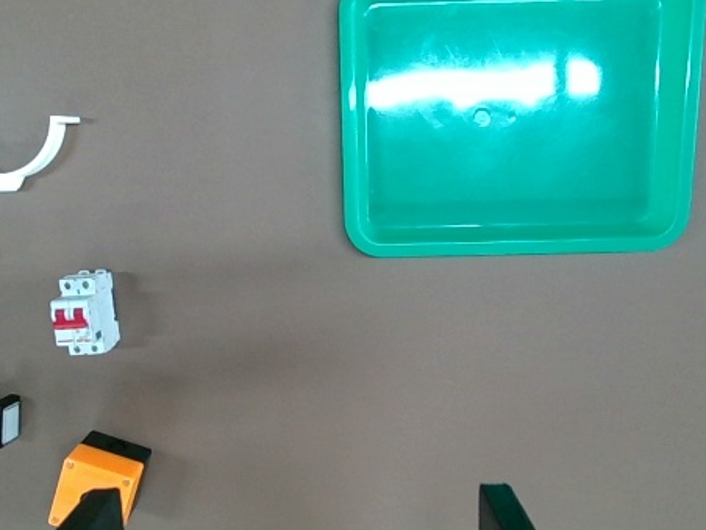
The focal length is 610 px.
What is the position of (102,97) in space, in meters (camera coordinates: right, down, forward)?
(-0.246, -0.164, 0.590)

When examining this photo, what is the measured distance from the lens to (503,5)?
57.7cm

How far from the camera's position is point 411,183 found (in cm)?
60.5

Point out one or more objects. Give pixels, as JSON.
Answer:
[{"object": "orange box", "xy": [100, 479]}]

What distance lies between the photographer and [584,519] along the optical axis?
67.0 cm

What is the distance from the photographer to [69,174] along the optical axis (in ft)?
1.98

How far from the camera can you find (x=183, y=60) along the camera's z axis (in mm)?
584

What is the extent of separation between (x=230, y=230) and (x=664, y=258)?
1.453 feet

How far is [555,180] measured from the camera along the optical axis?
0.60 metres

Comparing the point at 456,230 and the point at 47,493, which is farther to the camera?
the point at 47,493

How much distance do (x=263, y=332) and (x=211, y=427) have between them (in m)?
0.12

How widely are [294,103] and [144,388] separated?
33.8cm

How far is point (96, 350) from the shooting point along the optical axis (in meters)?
0.58

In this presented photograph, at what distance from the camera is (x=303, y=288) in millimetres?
624

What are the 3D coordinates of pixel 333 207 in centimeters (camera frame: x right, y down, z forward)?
(-2.0, -5.8, 60.9)

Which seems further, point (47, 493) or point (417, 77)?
point (47, 493)

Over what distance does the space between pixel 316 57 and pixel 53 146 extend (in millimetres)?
270

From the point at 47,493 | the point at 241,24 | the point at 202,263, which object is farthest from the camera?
the point at 47,493
